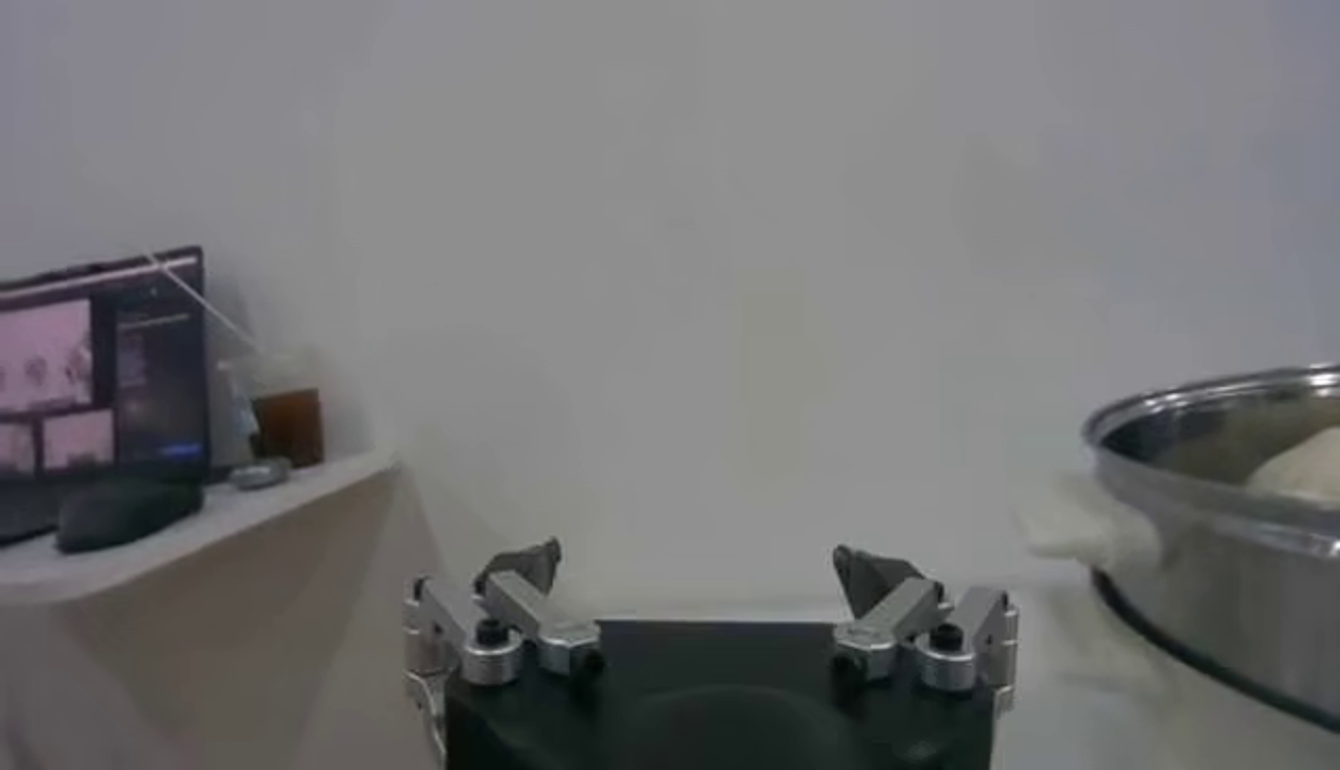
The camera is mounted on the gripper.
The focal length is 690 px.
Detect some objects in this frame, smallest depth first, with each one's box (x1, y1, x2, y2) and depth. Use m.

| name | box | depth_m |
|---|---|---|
| silver metal pot | [1085, 366, 1340, 732] | 0.236 |
| black computer mouse | [57, 479, 203, 552] | 0.521 |
| small grey round object | [228, 458, 291, 492] | 0.647 |
| black laptop | [0, 247, 209, 544] | 0.781 |

